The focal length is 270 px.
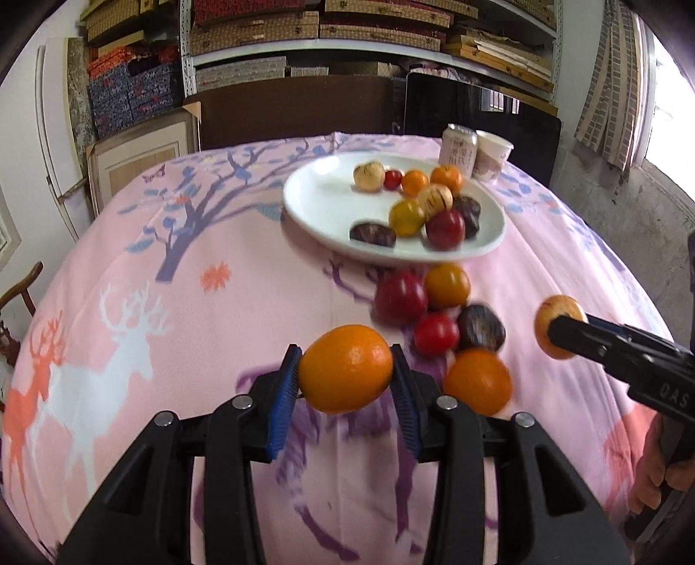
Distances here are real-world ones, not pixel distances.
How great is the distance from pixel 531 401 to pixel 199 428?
0.671 ft

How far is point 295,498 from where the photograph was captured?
110 millimetres

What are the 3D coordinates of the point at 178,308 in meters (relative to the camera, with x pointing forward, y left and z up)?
(0.197, 0.140, -0.019)

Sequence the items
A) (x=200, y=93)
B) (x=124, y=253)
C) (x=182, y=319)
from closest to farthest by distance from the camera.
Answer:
(x=182, y=319)
(x=124, y=253)
(x=200, y=93)

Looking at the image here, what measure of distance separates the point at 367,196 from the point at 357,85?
91.1cm

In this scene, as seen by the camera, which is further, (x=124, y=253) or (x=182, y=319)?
(x=124, y=253)

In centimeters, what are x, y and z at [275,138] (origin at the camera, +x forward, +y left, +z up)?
(97.5, 28.3, 61.6)

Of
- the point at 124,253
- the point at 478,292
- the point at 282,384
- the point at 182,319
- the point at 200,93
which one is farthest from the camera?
the point at 200,93

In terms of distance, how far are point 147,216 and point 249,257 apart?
21.9cm

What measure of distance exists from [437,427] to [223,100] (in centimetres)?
122.3

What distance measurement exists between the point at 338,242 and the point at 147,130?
1.193 meters

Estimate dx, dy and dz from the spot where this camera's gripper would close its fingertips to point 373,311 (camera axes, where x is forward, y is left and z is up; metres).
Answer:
(0.074, -0.024, 0.015)

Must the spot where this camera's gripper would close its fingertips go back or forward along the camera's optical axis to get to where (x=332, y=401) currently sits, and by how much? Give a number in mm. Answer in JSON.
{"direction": "back", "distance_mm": 35}

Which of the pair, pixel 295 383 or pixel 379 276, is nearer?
pixel 295 383

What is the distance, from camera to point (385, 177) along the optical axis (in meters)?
0.326

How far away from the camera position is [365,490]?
0.115 metres

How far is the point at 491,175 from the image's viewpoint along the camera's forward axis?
1.308 feet

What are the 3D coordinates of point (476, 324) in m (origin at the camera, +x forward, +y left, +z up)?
(0.173, -0.095, -0.027)

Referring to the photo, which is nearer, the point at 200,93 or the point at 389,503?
the point at 389,503

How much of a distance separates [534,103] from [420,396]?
1611mm

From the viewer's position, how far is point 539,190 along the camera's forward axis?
0.393m

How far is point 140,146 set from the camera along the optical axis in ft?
2.594

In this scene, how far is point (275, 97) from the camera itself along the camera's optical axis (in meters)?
0.865

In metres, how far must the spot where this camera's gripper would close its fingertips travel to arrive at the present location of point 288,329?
0.071

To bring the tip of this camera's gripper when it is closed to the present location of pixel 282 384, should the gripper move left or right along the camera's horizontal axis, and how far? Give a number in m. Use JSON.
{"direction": "left", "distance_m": 0.022}

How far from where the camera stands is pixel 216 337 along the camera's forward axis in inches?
7.10

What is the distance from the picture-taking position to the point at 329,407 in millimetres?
97
